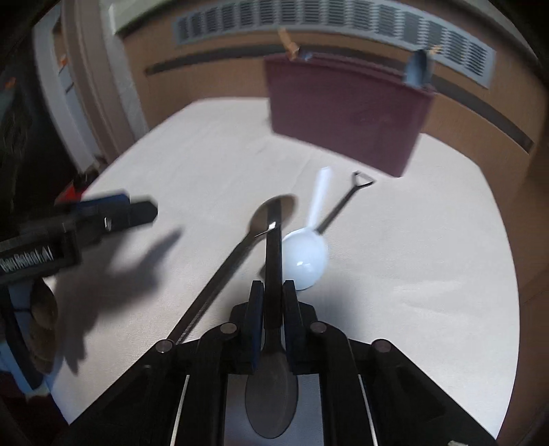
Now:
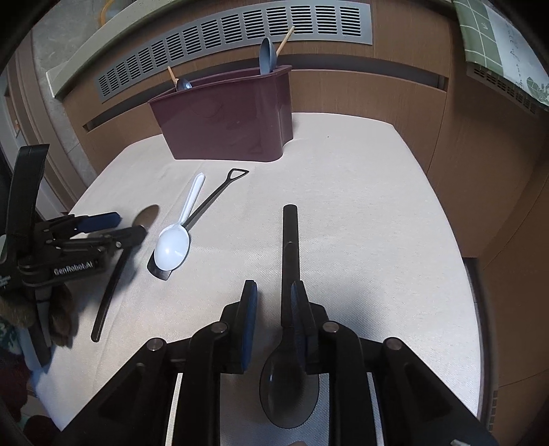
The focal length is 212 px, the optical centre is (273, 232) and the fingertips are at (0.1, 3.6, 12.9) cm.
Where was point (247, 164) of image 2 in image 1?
[370, 171]
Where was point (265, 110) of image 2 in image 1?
[409, 125]
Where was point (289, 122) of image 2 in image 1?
[414, 141]
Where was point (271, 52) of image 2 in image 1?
[428, 69]
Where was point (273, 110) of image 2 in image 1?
[416, 128]
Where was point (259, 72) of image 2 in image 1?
[405, 80]
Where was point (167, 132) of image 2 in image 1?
[275, 102]
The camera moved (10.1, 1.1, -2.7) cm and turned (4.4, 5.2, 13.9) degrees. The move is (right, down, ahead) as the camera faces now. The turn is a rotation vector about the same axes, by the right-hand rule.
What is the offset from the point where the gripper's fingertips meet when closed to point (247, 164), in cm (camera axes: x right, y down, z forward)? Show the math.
In image 1: (370, 171)
Lens distortion: too large to triangulate
Depth ≈ 24.4 cm
Right of the camera ≈ -3.1 cm
Down from the camera ≈ -8.2 cm
From the fingertips = (right, down, depth) - fingertips = (-3.1, -8.2, 24.4) - (0.1, 3.6, 12.9) = (-3.2, -11.8, 11.5) cm
Would the fingertips close on that exact spot? no
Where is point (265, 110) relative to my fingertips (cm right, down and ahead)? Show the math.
In image 1: (409, 125)
Lens distortion: too large to triangulate
Depth ≈ 19.0 cm
Right of the camera ≈ -0.9 cm
Down from the camera ≈ -12.4 cm
From the fingertips = (right, down, depth) - fingertips = (-0.9, -12.4, 19.0) - (0.1, 3.6, 12.9) = (-1.0, -16.0, 6.1) cm
Would the fingertips close on that exact spot? no
